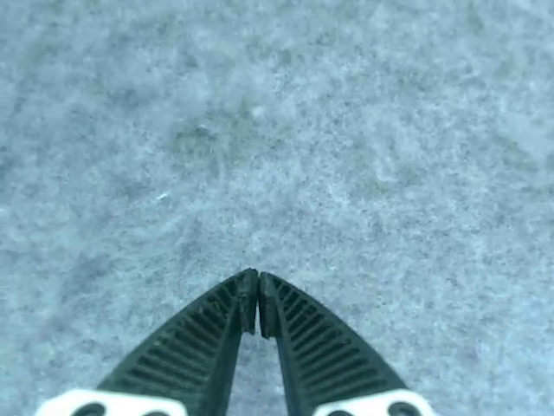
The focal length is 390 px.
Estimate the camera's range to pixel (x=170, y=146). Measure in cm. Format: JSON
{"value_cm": 14.8}
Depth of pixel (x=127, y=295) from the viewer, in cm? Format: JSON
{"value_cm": 14.1}
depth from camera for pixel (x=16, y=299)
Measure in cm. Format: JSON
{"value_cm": 14.3}
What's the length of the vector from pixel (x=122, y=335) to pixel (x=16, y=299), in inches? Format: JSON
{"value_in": 1.7}
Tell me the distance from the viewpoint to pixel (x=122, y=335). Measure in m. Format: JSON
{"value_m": 0.139}
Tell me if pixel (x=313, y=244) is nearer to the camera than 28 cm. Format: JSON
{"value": true}
